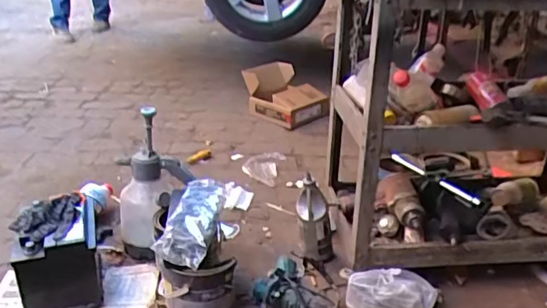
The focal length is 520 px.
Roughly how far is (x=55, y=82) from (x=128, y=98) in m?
0.35

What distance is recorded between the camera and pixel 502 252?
1.19m

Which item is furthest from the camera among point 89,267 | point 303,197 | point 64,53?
point 64,53

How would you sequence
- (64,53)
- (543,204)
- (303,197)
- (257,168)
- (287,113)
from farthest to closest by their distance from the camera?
(64,53), (287,113), (257,168), (543,204), (303,197)

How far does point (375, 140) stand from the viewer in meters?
1.04

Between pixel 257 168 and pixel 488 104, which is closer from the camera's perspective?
pixel 488 104

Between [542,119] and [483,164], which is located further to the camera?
[483,164]

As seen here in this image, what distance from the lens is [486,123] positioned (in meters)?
1.06

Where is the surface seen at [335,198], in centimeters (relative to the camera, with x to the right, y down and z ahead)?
(15.8, 11.4, 132.6)

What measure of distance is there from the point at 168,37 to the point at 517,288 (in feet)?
6.32

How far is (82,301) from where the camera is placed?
1.09 metres

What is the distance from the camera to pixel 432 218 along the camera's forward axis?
128.0cm

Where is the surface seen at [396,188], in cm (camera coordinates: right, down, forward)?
(29.0, 8.1, 122.7)

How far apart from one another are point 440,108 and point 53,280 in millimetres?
881

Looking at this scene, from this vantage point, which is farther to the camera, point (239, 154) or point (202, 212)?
point (239, 154)

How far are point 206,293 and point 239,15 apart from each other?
1144 millimetres

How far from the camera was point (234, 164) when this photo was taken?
1.69m

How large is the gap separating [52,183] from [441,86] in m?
1.12

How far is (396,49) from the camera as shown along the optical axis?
1.32 m

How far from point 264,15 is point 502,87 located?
901 mm

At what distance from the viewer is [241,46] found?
247.4cm

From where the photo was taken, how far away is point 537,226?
49.63 inches

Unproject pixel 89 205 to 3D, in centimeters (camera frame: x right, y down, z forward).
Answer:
(-41.5, 11.6, 117.3)
